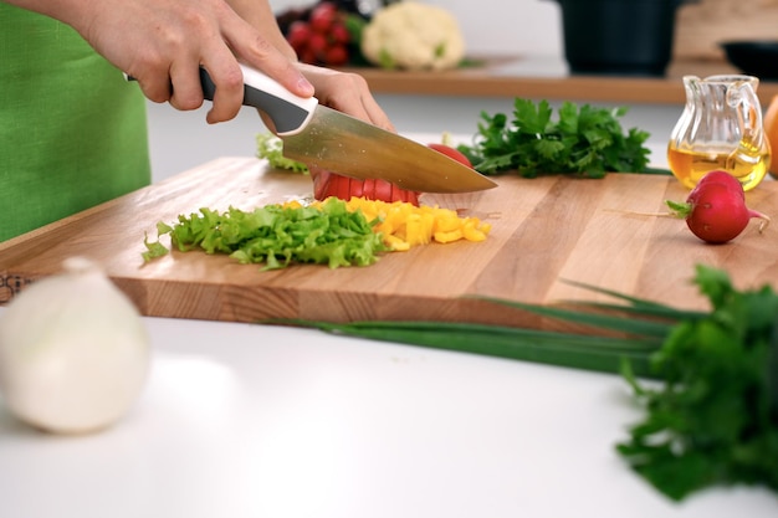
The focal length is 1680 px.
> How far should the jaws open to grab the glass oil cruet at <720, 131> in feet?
Maybe 0.3 ft.
